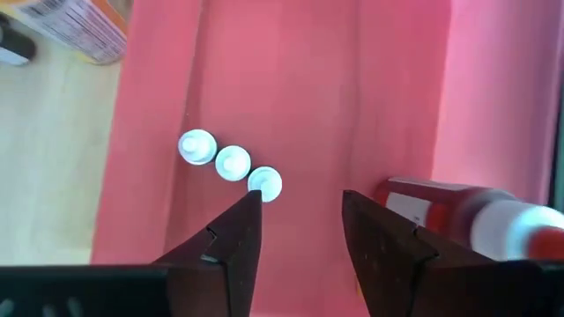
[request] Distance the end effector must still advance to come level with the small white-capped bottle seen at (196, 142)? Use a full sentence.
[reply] Depth-wise, along the approach, the small white-capped bottle seen at (196, 142) lies in front of the fingers by 28 mm.
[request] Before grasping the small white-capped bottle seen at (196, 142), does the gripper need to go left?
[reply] yes
